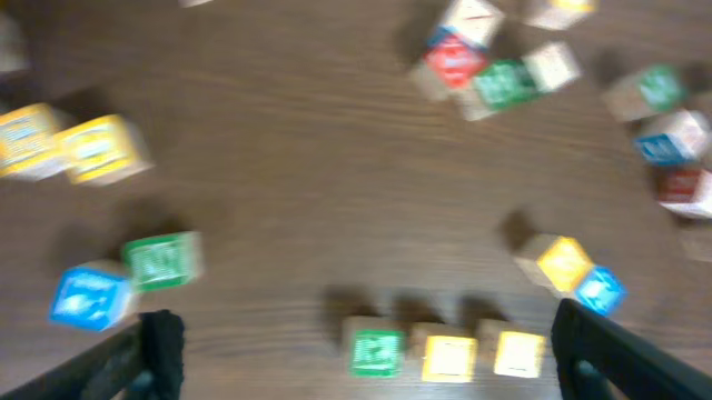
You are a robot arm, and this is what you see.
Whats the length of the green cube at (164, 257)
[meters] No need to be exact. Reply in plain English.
My estimate is 0.04m.

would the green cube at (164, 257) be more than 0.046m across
No

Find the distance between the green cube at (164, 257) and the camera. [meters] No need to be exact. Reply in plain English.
Looks like 0.21m.

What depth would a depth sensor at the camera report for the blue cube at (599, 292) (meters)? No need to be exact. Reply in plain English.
The camera is 0.27m from the blue cube at (599, 292).

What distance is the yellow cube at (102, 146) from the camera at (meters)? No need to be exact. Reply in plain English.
Roughly 0.21m.

